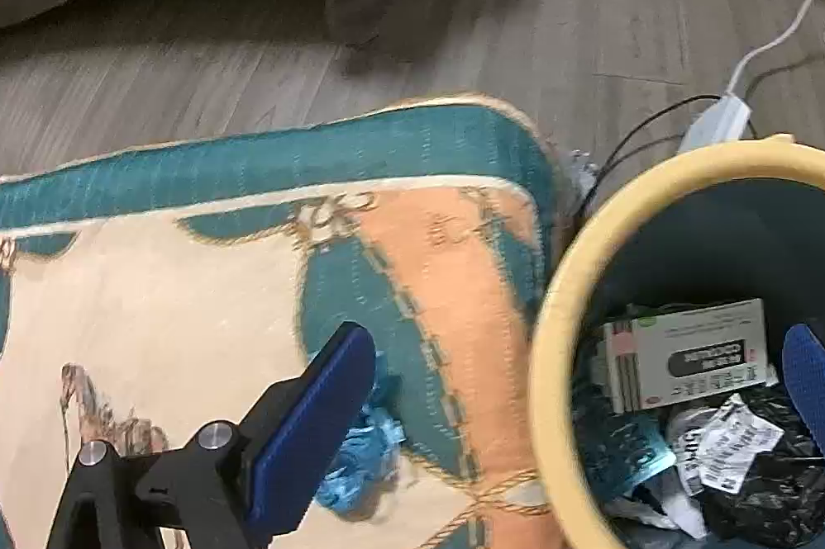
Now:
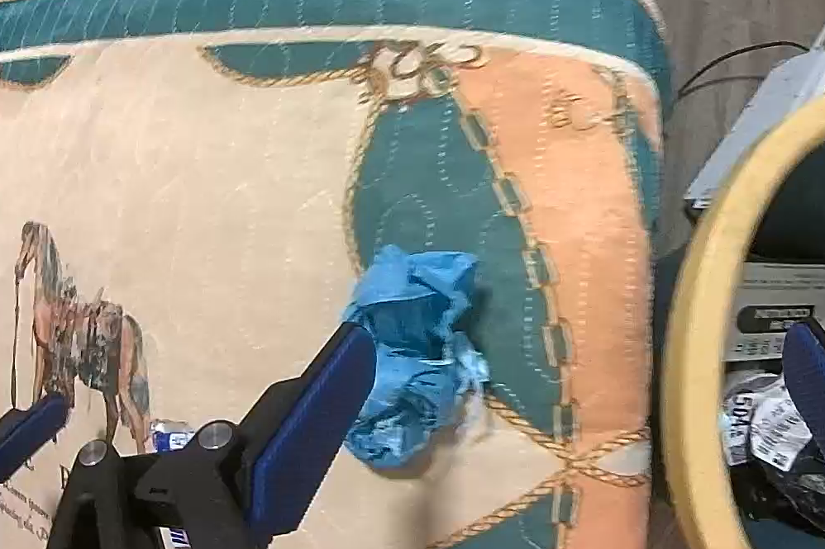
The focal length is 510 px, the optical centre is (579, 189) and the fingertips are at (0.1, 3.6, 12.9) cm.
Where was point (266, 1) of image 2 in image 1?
[217, 177]
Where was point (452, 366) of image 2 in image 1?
[375, 432]
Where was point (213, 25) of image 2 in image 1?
[181, 200]
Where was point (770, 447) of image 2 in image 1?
[716, 474]
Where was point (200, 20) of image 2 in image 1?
[171, 197]
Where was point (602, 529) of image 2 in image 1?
out of view
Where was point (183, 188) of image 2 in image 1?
[180, 329]
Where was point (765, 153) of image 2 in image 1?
[589, 234]
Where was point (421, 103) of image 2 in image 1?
[335, 244]
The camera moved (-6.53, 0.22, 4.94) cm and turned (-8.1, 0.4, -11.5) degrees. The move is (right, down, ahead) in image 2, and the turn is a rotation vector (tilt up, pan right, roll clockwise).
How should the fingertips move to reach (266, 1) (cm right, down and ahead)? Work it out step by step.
Match in image 1: (217, 177)
Lens distortion: too large to triangulate
Estimated depth ≈ 18.9 cm
Right of the camera ≈ -14.3 cm
Down from the camera ≈ -8.6 cm
From the fingertips = (right, down, depth) − fingertips = (-14.3, -8.6, 18.9) − (0.1, 3.6, 12.9) = (-14.4, -12.2, 6.0) cm
Between the fingers? no
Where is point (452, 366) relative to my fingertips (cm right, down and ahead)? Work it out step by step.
Match in image 1: (375, 432)
Lens distortion: too large to triangulate
Estimated depth ≈ 14.5 cm
Right of the camera ≈ -3.8 cm
Down from the camera ≈ 5.4 cm
From the fingertips = (right, down, depth) − fingertips = (-3.8, 5.4, 14.5) − (0.1, 3.6, 12.9) = (-3.9, 1.8, 1.6) cm
Between the fingers? no
